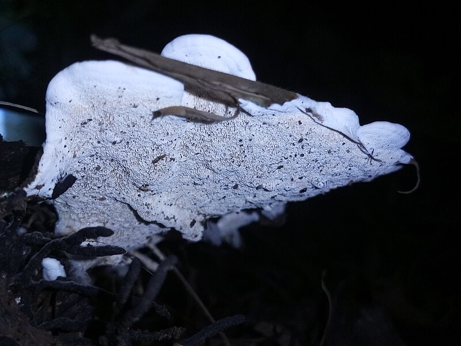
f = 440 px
nearer the camera, the rounded white mushroom cap at <210, 55> or pixel <20, 294>: The rounded white mushroom cap at <210, 55>.
camera depth of pixel <367, 134>: 4.8 in.
pixel <96, 135> camera range: 4.8 in.
lens-to-pixel <0, 282> distance: 5.2 in.
Euclidean distance the rounded white mushroom cap at <210, 55> to pixel <96, 135>: 1.6 in.
